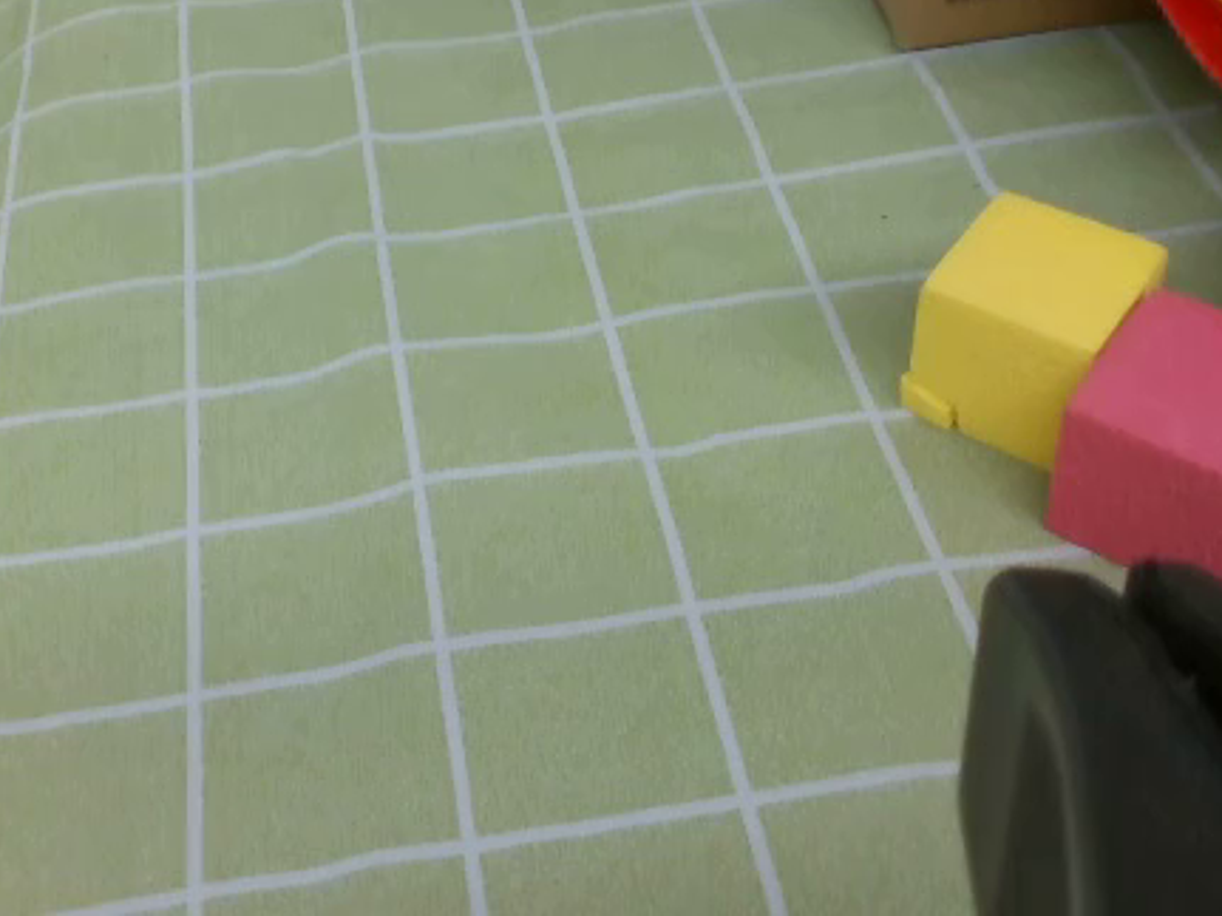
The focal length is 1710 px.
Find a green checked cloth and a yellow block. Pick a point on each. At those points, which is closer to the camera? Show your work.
Green checked cloth: pixel (389, 353), depth ≈ 40.0 cm
Yellow block: pixel (1036, 324), depth ≈ 33.4 cm
Compare the depths: 33.4 < 40.0
Closer to the camera: yellow block
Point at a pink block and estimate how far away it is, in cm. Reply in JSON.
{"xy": [1180, 438], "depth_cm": 30.9}
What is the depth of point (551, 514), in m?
0.358
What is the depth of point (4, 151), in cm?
47.9
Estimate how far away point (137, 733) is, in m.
0.329
